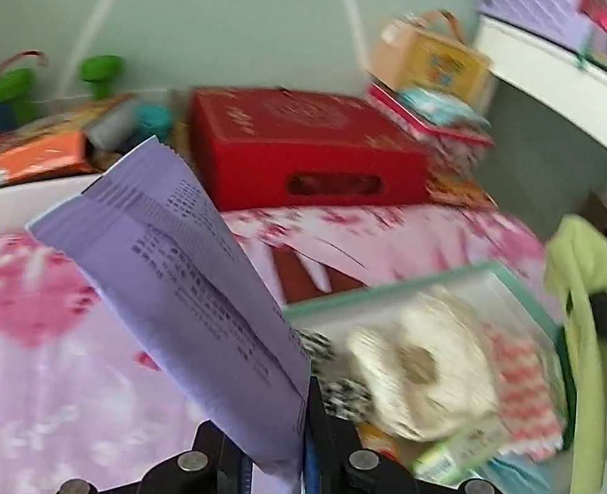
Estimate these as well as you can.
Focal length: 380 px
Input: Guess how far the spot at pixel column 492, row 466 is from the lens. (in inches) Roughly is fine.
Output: About 8 inches
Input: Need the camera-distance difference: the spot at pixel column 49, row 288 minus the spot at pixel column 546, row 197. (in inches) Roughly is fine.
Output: About -37 inches
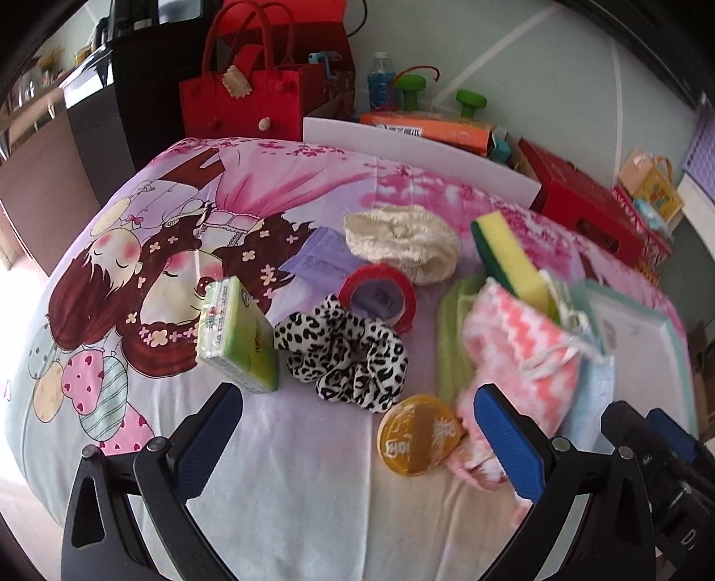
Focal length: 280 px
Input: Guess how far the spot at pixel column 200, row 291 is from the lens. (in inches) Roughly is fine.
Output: About 8 inches
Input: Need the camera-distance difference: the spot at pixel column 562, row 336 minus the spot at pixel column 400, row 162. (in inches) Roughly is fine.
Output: About -11 inches
